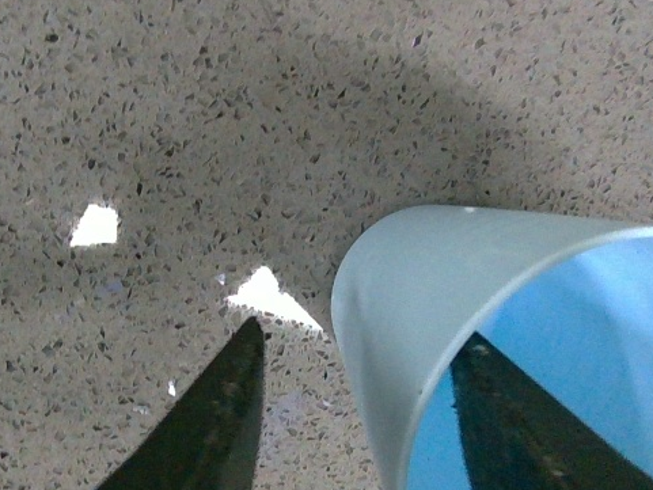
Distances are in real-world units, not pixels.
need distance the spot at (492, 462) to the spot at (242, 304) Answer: Between the spot at (492, 462) and the spot at (242, 304), the distance is 8.8 cm.
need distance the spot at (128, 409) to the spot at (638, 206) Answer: Between the spot at (128, 409) and the spot at (638, 206), the distance is 17.3 cm.
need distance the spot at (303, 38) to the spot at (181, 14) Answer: Between the spot at (303, 38) and the spot at (181, 14), the distance is 3.2 cm.
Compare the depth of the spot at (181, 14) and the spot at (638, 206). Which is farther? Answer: Of the spot at (181, 14) and the spot at (638, 206), the one farther from the camera is the spot at (638, 206).
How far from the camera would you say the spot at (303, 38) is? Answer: The photo places the spot at (303, 38) at a depth of 14.4 cm.
